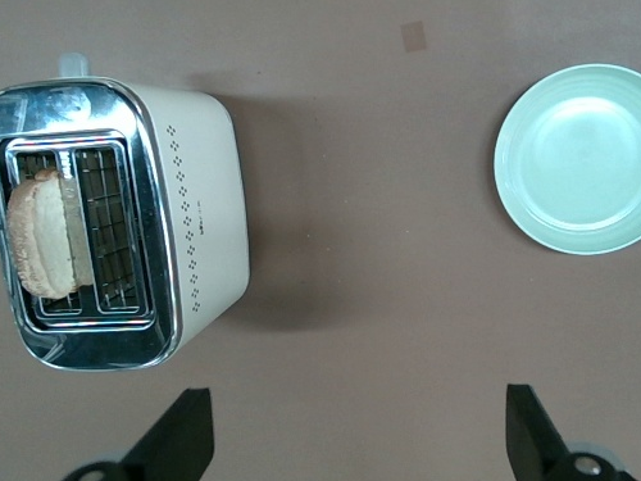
The bread length?
A) 33 mm
B) 58 mm
C) 100 mm
C) 100 mm
